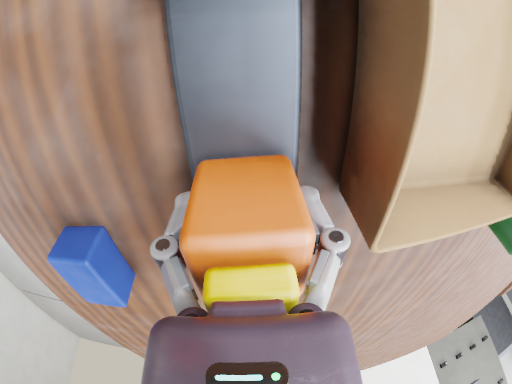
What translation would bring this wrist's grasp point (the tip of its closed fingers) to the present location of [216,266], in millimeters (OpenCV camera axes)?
(-10, 18, -41)

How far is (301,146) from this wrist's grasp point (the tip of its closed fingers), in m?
0.05

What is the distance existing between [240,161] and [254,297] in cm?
6.5

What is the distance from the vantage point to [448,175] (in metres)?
0.14

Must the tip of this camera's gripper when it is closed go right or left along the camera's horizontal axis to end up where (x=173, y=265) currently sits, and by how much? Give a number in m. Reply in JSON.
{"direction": "left", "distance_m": 0.028}

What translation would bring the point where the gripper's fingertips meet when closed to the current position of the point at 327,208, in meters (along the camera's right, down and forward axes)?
(0.055, 0.003, 0.041)

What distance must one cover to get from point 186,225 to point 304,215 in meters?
0.04

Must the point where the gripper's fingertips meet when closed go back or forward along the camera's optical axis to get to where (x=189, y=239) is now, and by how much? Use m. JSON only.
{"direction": "back", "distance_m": 0.046}

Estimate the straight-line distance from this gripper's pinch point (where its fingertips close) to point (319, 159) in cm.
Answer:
5.3

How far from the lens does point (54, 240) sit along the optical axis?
0.17 meters

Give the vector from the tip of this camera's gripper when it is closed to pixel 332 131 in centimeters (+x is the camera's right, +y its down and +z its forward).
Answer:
(4.8, -4.3, 0.5)

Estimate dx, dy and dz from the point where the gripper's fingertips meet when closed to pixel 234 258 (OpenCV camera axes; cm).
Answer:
(-0.3, 1.4, -4.4)

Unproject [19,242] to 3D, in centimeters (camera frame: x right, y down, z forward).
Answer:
(-28.3, 6.1, 17.1)

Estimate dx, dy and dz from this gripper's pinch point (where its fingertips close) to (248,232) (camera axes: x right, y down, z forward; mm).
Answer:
(2, 5, -45)

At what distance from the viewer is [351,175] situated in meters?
0.12

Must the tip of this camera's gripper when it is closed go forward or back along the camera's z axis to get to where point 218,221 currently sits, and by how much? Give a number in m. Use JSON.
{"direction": "back", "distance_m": 0.041}

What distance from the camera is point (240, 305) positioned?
61 millimetres

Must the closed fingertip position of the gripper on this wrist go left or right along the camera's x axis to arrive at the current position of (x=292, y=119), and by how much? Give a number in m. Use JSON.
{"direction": "right", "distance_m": 0.022}

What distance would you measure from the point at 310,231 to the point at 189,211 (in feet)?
0.14

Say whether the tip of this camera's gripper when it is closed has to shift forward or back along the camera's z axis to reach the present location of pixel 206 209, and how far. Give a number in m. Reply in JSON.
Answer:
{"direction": "back", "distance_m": 0.035}
